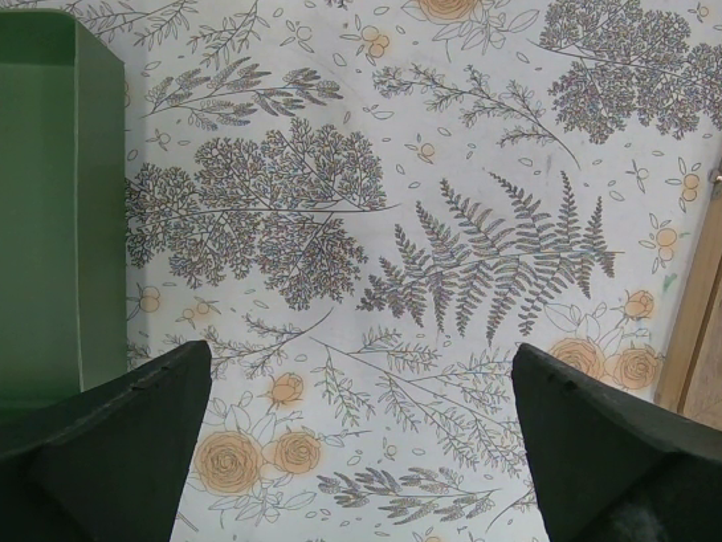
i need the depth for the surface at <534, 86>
30 centimeters.
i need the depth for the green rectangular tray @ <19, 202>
28 centimeters.
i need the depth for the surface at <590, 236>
31 centimeters.
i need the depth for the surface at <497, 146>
30 centimeters.
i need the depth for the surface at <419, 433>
31 centimeters.
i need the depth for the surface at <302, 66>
29 centimeters.
